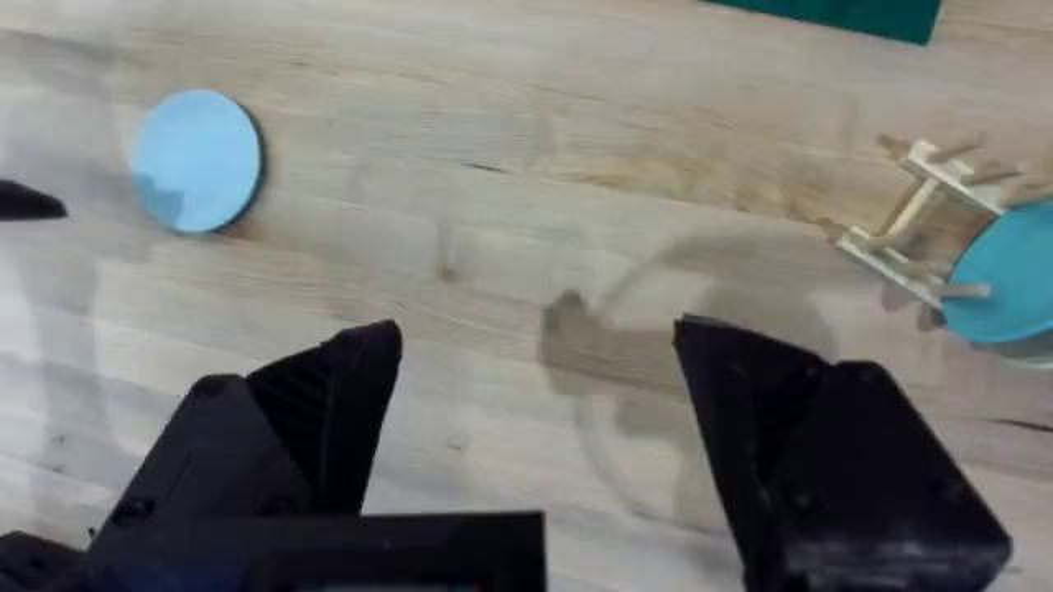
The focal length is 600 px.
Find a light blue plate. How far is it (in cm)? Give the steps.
Position in the image: (194, 163)
Edges: (197, 91), (197, 232)
Size in the image = 232 - 91 = 141 px
Actual size ≈ 11.4 cm
Depth = focal length * actual size / size in the image = 600 * 11.4 / 141 = 48.5 cm
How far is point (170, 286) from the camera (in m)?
0.50
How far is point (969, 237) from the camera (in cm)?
39.1
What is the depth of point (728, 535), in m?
0.42
